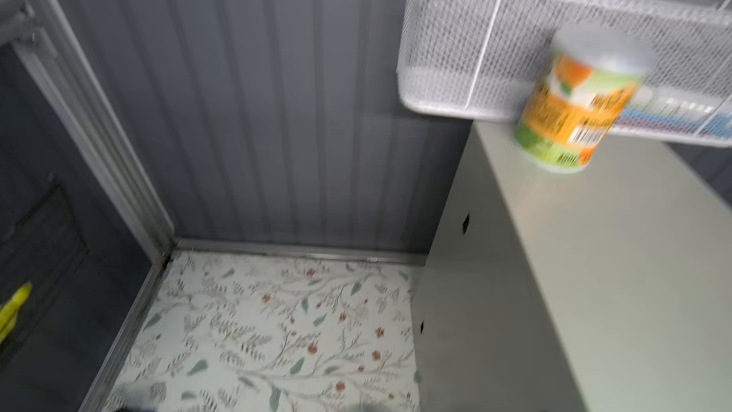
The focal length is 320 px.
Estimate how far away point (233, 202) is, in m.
0.594
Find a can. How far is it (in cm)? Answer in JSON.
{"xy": [601, 64], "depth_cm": 22.2}
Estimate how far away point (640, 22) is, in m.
0.274
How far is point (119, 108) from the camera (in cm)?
46.2
